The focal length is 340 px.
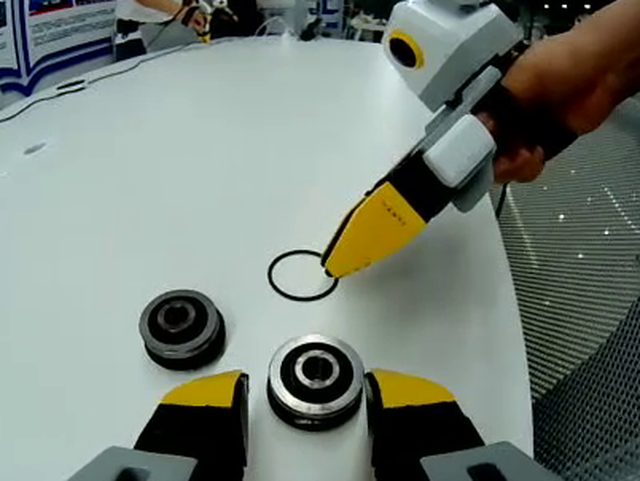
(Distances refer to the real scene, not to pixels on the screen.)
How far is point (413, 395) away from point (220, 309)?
126mm

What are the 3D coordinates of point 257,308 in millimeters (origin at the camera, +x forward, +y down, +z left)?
(189, 39, 36)

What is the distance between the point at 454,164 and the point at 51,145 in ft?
1.71

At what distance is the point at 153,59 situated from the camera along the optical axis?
974mm

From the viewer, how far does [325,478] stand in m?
0.12

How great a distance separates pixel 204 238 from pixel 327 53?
3.307 feet

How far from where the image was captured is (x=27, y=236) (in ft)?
0.70

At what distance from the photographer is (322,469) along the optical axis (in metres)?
0.12

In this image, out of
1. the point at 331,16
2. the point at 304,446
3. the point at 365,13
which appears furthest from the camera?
the point at 365,13

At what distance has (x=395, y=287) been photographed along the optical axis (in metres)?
0.21

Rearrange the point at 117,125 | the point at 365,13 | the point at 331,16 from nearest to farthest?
1. the point at 117,125
2. the point at 331,16
3. the point at 365,13

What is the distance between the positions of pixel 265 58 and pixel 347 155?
72.7cm

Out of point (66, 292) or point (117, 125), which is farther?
point (117, 125)

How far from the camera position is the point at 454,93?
0.18 meters

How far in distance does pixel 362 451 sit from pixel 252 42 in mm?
1533

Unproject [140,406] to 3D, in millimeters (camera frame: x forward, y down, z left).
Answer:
(131, 82, 84)

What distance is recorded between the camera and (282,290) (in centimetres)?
20.0

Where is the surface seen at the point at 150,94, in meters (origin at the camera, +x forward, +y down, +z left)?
(0.558, -0.284, 0.333)

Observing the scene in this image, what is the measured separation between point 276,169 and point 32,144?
0.43 metres

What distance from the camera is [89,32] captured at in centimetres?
171.0

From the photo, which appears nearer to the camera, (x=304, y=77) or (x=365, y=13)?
(x=304, y=77)

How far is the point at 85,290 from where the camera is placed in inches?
7.14
